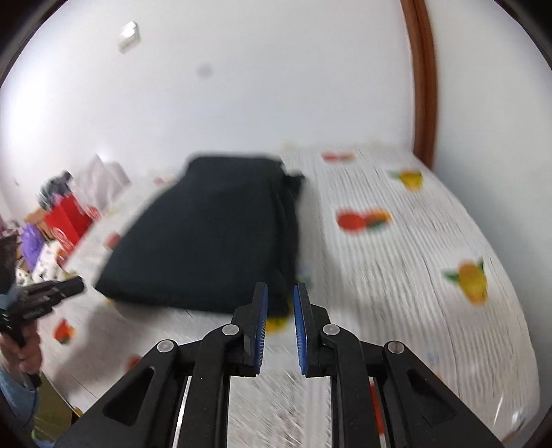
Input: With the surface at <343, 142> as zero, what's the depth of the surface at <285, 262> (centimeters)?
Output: -32.3 cm
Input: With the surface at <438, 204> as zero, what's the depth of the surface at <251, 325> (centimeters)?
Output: -21.3 cm
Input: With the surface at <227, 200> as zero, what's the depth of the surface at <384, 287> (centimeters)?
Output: -6.0 cm
